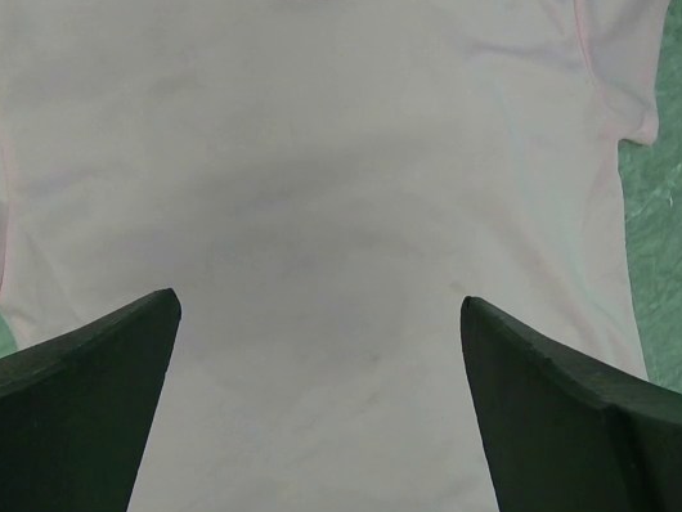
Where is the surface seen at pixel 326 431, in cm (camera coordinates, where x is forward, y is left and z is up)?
(33.6, 1.0, -11.6)

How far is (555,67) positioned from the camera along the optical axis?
15.18 inches

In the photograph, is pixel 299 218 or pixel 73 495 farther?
pixel 299 218

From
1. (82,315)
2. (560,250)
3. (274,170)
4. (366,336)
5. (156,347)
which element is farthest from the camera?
(560,250)

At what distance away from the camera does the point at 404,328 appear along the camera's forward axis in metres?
0.353

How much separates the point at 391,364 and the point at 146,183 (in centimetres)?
19.9

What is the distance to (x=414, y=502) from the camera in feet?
1.200

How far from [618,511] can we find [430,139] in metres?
0.306

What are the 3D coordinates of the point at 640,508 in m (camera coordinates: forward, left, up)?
(0.063, -0.037, -0.032)

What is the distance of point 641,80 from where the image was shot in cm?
42.0

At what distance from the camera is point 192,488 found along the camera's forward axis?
0.305 meters

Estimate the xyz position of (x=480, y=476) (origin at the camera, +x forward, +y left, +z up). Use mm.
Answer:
(387, -107, -169)

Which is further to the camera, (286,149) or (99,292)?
(286,149)

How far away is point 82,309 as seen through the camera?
27.6 cm

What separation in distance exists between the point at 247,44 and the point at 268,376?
20.5 cm

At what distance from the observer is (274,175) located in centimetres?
31.1

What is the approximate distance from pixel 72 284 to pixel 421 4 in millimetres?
285

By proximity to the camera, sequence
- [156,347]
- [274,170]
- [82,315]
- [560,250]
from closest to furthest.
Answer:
[156,347] < [82,315] < [274,170] < [560,250]

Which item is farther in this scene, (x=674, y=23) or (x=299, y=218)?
(x=674, y=23)

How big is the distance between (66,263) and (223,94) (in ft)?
0.427

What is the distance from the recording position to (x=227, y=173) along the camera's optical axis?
0.301 metres

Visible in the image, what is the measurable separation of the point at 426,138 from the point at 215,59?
14.9 centimetres

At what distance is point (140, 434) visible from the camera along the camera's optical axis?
12.5 cm
